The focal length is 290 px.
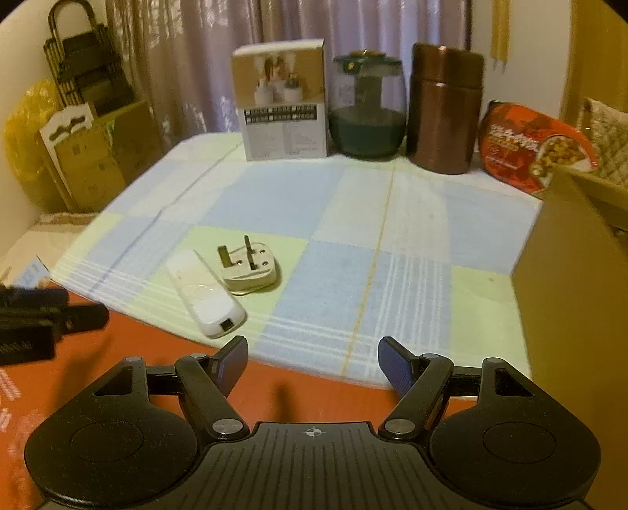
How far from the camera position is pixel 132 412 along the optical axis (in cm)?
5.5

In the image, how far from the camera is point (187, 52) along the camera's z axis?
1.104 metres

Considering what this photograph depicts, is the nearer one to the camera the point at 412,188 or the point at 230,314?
the point at 230,314

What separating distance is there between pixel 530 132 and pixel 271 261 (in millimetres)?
420

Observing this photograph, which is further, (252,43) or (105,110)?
(105,110)

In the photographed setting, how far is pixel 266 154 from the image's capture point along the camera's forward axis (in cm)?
44.5

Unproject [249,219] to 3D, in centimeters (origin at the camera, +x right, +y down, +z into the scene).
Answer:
(-7.4, -6.3, 34.4)

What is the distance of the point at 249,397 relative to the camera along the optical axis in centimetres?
19.5

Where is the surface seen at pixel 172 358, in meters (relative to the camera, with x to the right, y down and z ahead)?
(-0.117, 0.073, 0.219)

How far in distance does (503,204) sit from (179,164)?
541mm

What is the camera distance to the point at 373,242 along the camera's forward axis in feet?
0.985

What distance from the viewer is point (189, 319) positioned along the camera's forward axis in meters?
0.247

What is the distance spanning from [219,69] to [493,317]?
5.089 ft

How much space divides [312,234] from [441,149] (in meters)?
0.246

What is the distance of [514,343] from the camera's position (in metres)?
0.202

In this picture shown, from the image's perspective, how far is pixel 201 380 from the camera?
3.05 inches

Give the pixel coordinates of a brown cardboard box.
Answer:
(569, 275)

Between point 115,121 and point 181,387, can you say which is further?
point 115,121
